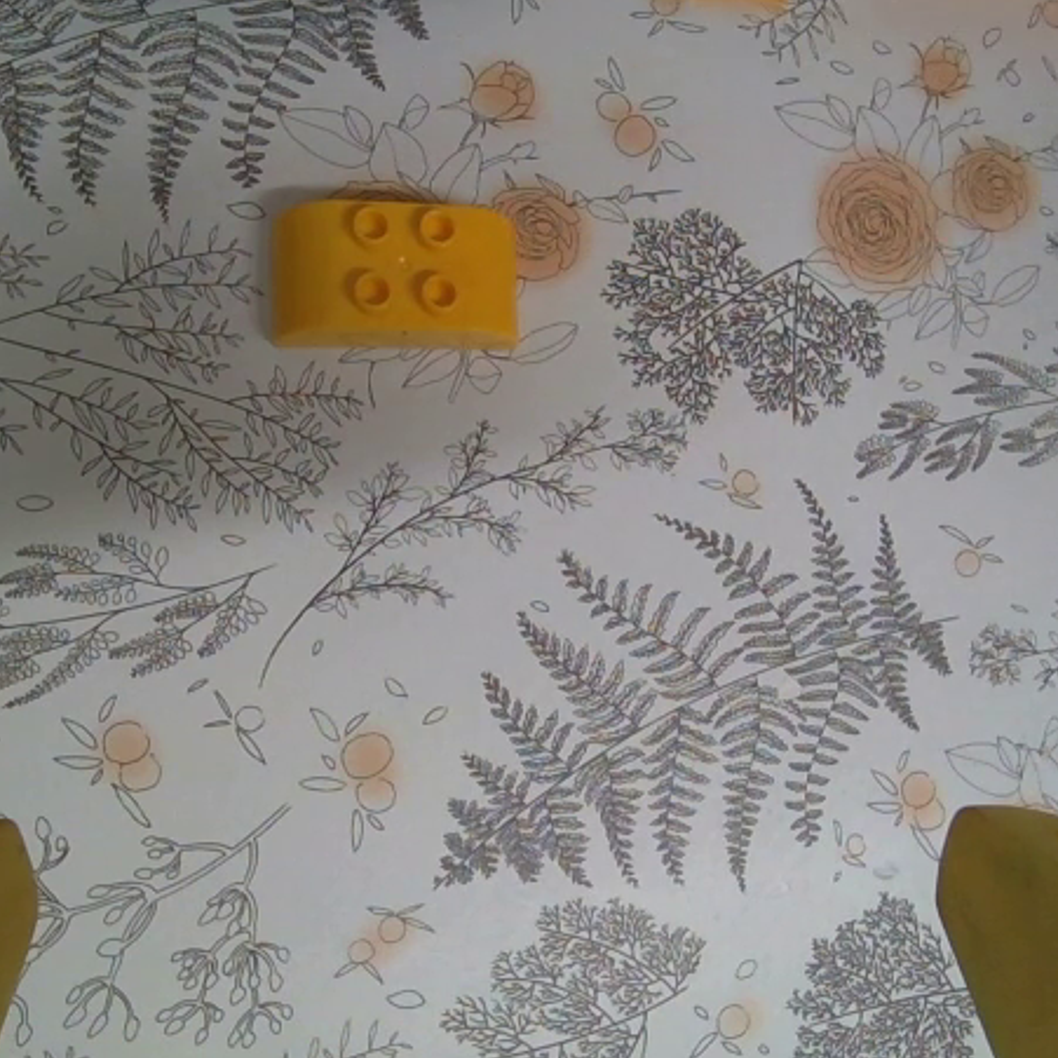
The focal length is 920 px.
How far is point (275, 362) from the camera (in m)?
0.23
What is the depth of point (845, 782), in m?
0.25
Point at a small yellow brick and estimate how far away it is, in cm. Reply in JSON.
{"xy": [369, 273], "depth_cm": 21.6}
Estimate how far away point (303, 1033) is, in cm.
22.1
